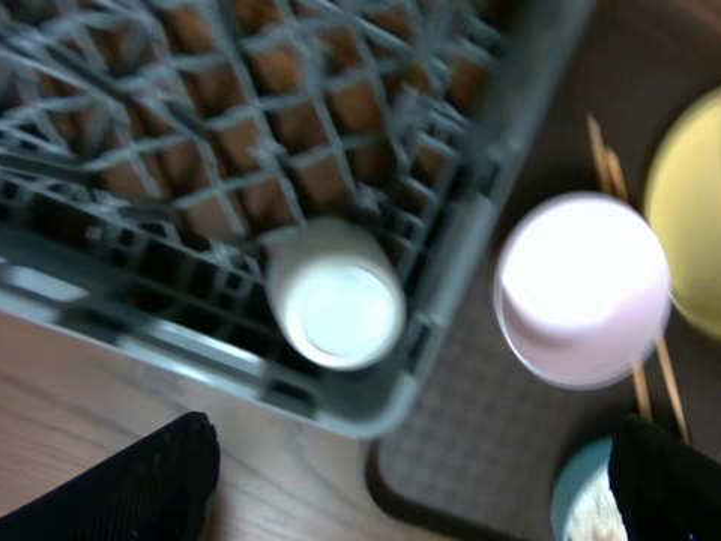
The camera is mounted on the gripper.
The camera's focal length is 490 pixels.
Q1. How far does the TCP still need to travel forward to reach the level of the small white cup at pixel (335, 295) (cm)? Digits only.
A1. 12.7

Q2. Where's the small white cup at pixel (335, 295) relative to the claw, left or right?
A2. left

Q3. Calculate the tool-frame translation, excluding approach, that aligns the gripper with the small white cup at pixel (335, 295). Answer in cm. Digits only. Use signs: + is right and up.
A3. (-3.3, -3.7)

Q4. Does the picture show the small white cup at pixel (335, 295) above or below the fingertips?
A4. above

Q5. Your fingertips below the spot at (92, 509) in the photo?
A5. no

